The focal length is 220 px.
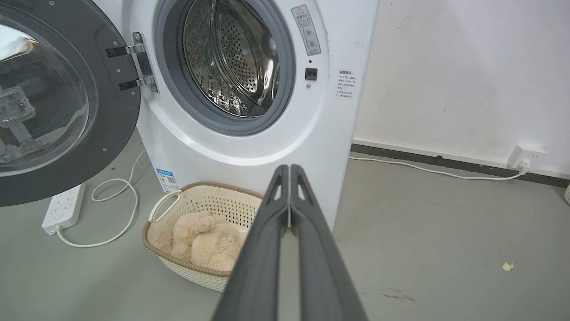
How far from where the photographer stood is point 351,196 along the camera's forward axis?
32.28 inches

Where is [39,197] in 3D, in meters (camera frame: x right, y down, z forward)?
(-0.532, 0.090, 0.448)

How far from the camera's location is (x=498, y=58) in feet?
2.28

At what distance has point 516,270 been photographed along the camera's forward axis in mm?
567

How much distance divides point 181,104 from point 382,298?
703 mm

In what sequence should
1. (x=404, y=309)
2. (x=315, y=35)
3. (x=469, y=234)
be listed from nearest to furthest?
(x=315, y=35) < (x=404, y=309) < (x=469, y=234)

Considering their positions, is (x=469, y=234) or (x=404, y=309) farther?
(x=469, y=234)

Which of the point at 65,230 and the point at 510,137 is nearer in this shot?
the point at 65,230

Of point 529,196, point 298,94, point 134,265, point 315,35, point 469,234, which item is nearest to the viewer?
point 315,35

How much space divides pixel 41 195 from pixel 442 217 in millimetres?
1111

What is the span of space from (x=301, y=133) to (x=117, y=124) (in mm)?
439

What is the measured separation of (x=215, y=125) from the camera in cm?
56.4

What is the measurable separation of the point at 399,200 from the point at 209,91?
0.75 meters

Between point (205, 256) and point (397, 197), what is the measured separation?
2.243ft

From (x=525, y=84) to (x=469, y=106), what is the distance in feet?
0.57

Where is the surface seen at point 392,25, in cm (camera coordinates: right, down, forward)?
(37.5, -45.3, 74.3)

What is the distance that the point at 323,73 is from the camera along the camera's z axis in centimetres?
40.5

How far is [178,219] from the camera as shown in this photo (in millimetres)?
604

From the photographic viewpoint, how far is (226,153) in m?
0.60

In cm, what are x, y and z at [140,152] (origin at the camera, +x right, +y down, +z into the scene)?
(-71.3, -2.0, 107.3)

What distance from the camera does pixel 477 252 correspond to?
2.031 ft

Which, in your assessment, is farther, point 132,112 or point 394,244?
point 394,244

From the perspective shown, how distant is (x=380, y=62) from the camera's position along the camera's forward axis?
0.82 metres
